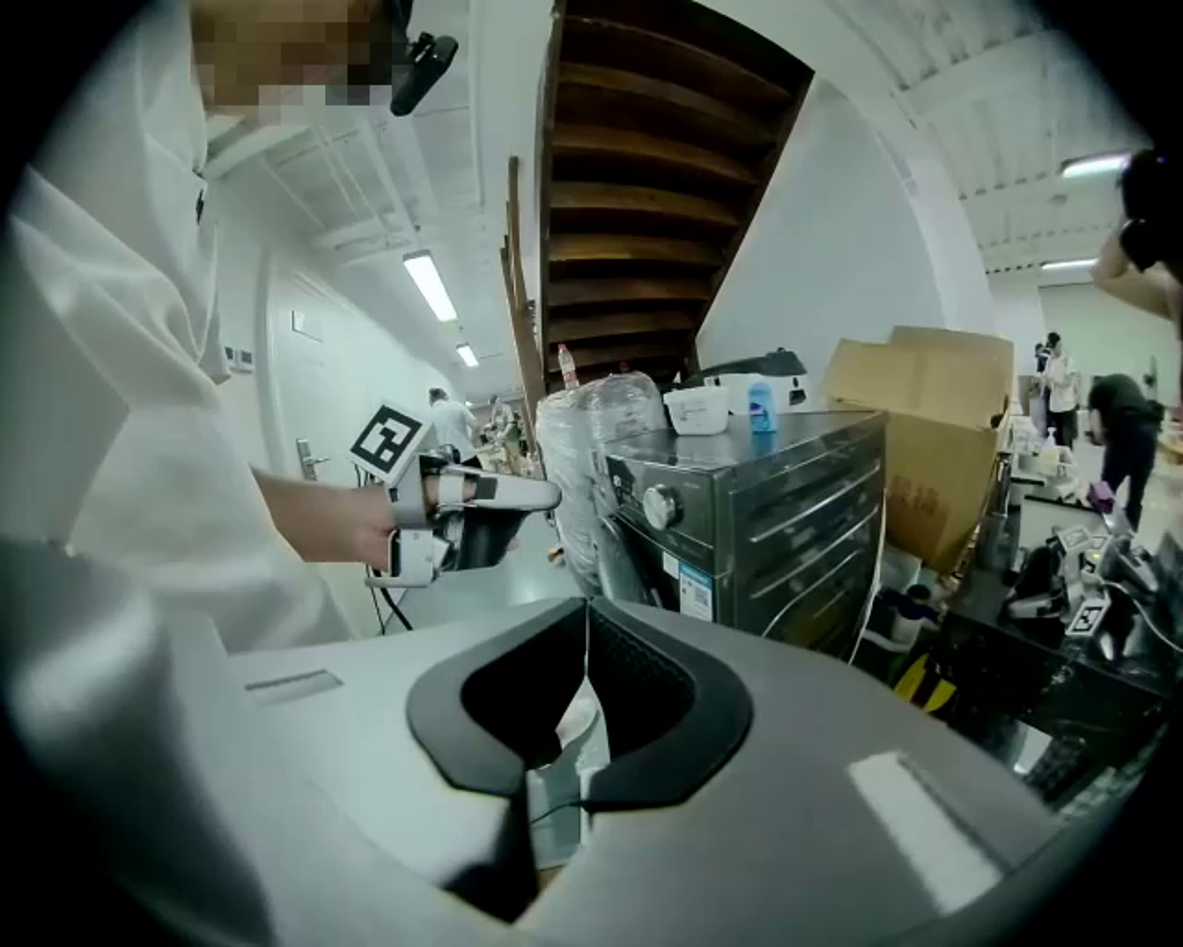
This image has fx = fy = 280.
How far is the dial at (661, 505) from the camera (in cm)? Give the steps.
Physical size: about 6.9 cm
Edges: (661, 485), (661, 531)
Apparent size = 531 - 485 = 46 px
Distance = focal length * physical size / apparent size = 280 * 6.9 / 46 = 42.0 cm
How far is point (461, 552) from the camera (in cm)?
25.6
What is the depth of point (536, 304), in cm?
153.8
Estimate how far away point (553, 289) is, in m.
1.486
